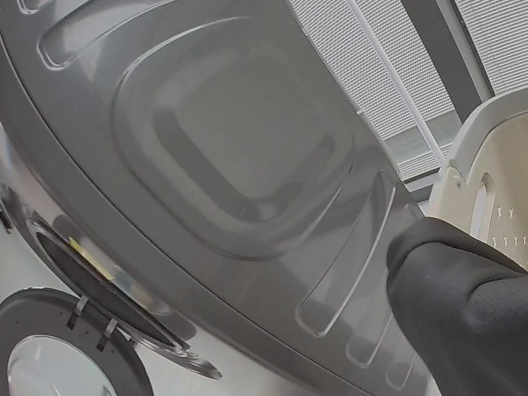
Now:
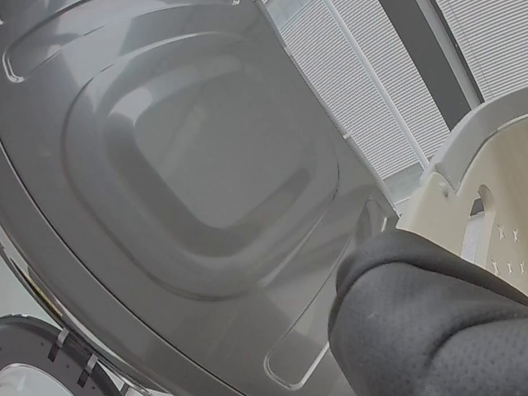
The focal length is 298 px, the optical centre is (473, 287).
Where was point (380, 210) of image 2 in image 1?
[390, 182]
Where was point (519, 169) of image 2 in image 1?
[516, 155]
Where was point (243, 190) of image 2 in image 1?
[274, 165]
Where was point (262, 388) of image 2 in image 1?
[294, 335]
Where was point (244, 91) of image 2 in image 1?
[269, 73]
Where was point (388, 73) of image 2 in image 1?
[395, 45]
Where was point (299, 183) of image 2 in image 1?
[320, 158]
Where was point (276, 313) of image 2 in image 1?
[305, 271]
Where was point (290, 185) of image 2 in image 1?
[313, 159]
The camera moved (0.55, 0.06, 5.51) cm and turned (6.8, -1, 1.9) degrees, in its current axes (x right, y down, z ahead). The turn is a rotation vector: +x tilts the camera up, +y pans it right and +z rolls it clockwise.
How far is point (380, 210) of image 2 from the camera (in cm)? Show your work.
Same point in image 1: (390, 182)
Lens distortion: too large to triangulate
Depth by eye ≈ 42.7 cm
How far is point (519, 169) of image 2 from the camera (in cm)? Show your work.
Same point in image 1: (516, 155)
Lens distortion: too large to triangulate
Depth by eye ≈ 24.2 cm
